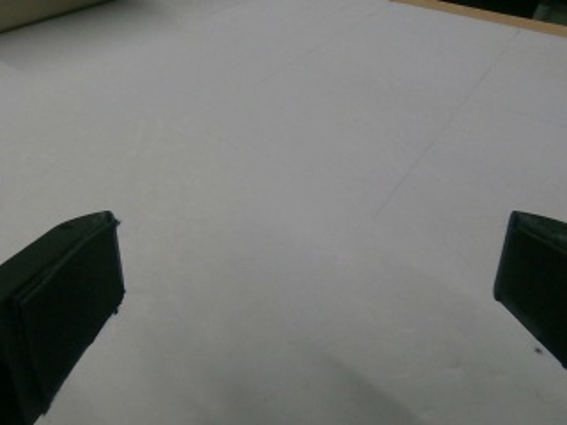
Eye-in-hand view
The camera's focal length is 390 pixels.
what's the real distance the board at x=298, y=133 to the point at x=101, y=218
Answer in mm. Number only. Answer: 157
At what distance from the camera does the board at x=298, y=133 appear? Answer in mm. Number only. Answer: 223
How far back from the point at x=135, y=372 is the point at x=461, y=46 along the optical axis? Answer in mm. Number only. Answer: 186
Which is the more distant of the point at x=452, y=347 and the point at x=11, y=115? Answer: point at x=11, y=115
What's the range from the camera to the point at x=415, y=374? Answer in mm. Number only. Answer: 128
Find the real distance, not the image one, between the point at x=415, y=374 and the point at x=11, y=115. Answer in mm. Number only. Answer: 259
Judging from the image, how far is the point at x=445, y=55 from the point at x=461, y=46? Answer in mm. Number only. Answer: 25
